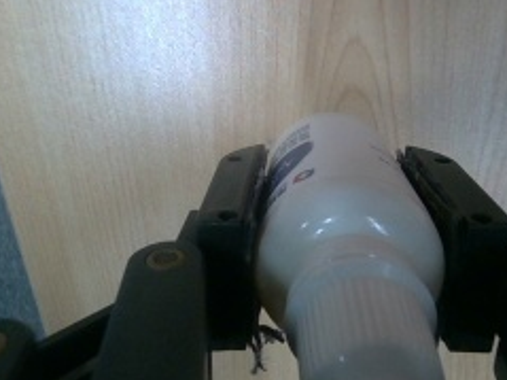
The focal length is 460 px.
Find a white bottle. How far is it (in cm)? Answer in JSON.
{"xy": [348, 270], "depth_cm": 6.6}
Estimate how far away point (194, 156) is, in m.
0.159
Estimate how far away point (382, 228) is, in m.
0.074
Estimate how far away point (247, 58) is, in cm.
14.5
